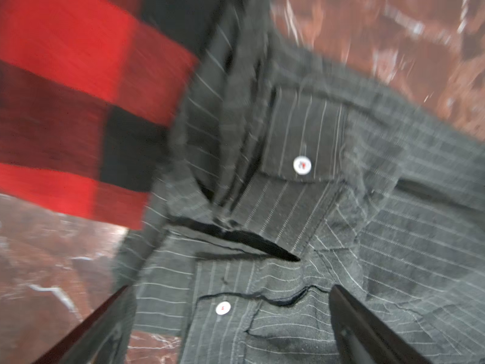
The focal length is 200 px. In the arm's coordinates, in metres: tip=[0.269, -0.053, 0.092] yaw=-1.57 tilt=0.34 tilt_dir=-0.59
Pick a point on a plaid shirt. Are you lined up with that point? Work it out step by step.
Plaid shirt: at (36, 94)
Spot straight below the gripper: (212, 235)
Offset right in the image ≈ -0.077 m
Offset up in the image ≈ 0.085 m
Image right, in the arm's axes = (cos(yaw), sin(yaw)) = (cos(-1.57), sin(-1.57)) = (0.001, -1.000)
Image up, in the arm's axes = (-sin(yaw), cos(yaw)) = (1.000, 0.001)
Move = offset right × image right + offset up × image up = -0.077 × (0.001, -1.000) + 0.085 × (1.000, 0.001) = (0.085, 0.077) m
Target = tip + move = (0.269, -0.053) + (0.085, 0.077) = (0.354, 0.024) m
Distance to move = √(0.085² + 0.077²) = 0.115 m
Lined up (within 0.02 m)? 0.115 ≥ 0.02, so no
